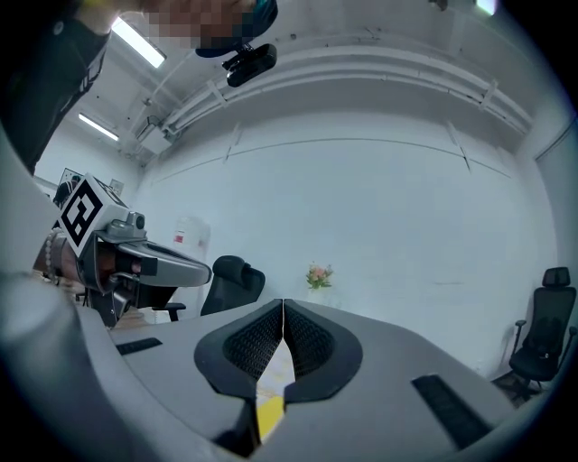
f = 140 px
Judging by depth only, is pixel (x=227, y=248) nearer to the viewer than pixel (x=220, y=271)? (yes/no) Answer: no
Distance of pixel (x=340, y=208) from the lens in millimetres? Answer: 932 mm
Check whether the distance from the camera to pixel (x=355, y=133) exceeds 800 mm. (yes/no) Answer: yes
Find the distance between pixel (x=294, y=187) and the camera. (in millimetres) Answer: 1095 mm
